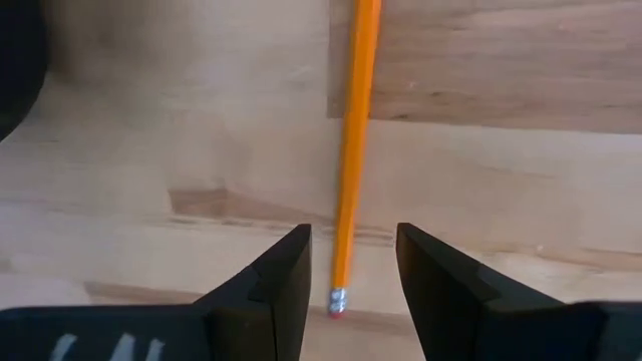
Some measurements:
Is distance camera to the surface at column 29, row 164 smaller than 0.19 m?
yes
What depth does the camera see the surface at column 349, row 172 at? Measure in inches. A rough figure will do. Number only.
5
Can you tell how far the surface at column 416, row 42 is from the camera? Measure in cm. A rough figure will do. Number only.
10
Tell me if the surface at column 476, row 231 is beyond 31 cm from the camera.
no
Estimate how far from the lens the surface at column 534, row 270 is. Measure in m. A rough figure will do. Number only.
0.13
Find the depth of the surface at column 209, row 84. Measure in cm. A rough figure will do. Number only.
11
